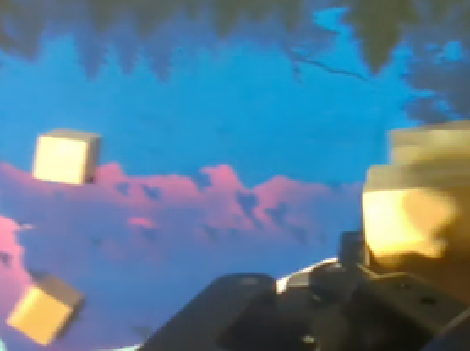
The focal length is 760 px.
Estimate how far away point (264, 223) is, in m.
0.530
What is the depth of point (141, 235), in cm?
53.0
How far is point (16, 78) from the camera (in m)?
0.525
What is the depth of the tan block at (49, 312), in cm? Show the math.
True size ≈ 3.3 cm
Edges: (24, 294), (65, 323)
Size in the image = √((65 - 24)² + (323 - 294)²) = 50 px
Distance from the camera = focal length · true size / size in the image = 760 · 3.3 / 50 = 50.2 cm
